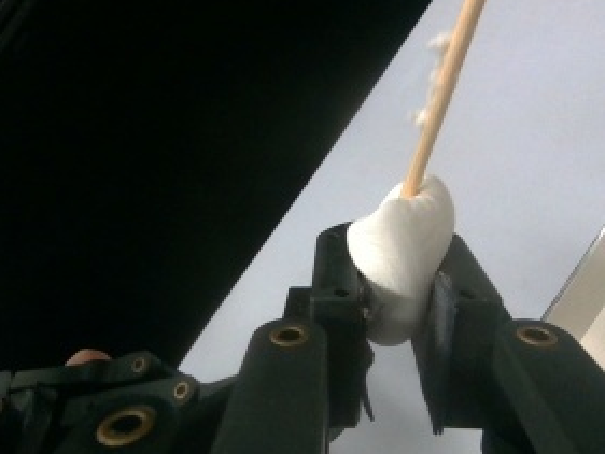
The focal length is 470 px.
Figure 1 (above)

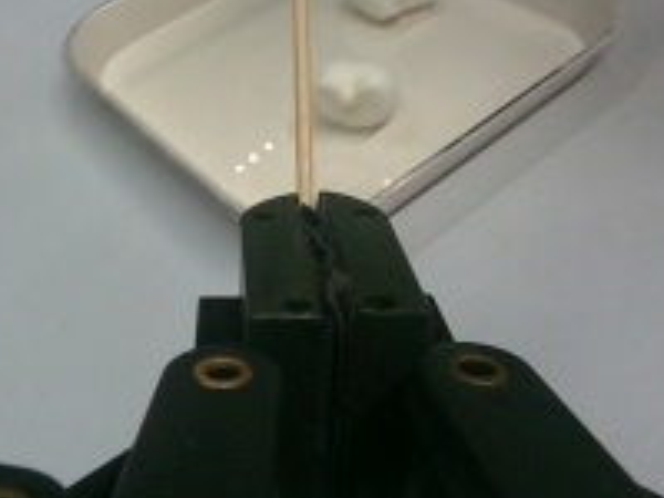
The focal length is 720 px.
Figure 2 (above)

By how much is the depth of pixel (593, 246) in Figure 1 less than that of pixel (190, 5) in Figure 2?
11.3 cm
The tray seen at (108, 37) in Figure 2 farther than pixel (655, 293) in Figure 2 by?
Roughly 7.8 cm
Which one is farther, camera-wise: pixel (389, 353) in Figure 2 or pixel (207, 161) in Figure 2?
Pixel (207, 161) in Figure 2
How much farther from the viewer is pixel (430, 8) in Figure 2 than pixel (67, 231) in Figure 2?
Roughly 5.5 cm
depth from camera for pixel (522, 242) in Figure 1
Roughly 22.4 cm
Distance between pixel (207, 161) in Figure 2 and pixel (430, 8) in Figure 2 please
Roughly 10.7 cm
